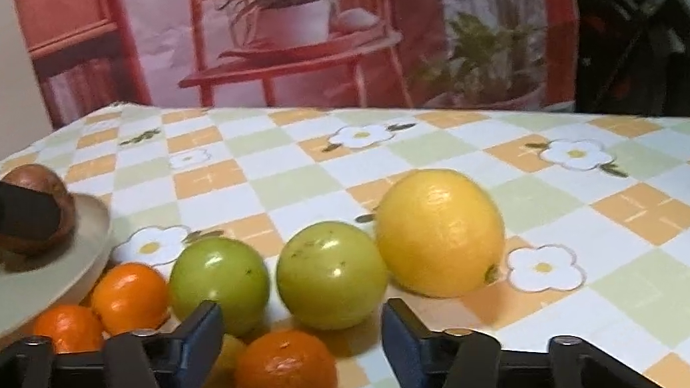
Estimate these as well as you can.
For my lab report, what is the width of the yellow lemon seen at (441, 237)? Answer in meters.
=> roughly 0.055 metres
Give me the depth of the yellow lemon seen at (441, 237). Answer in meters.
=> roughly 0.194 metres
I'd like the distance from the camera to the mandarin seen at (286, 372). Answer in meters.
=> roughly 0.158 metres
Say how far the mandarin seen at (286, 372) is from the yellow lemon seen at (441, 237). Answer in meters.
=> roughly 0.083 metres
